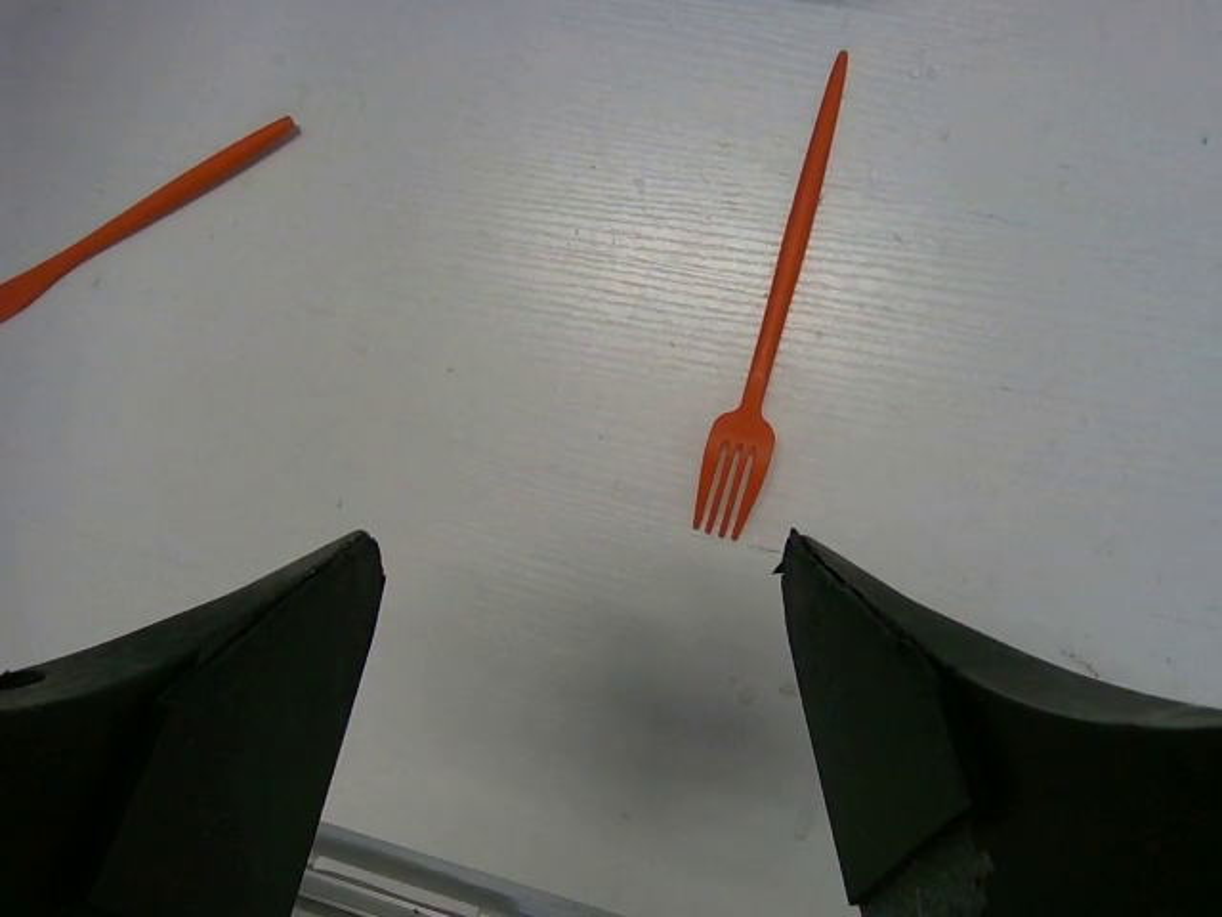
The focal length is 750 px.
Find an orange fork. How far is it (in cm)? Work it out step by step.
Location: (776, 308)
Edges: (715, 530), (836, 127)
Size in the image = √((836 − 715)² + (530 − 127)²) = 421 px
Physical size ≈ 15.1 cm
Depth = focal length × physical size / size in the image = 750 × 15.1 / 421 = 26.9 cm
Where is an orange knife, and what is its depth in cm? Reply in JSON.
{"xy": [132, 218], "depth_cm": 30.9}
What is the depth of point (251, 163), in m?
0.301
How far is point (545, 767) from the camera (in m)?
0.294
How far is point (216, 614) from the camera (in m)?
0.100
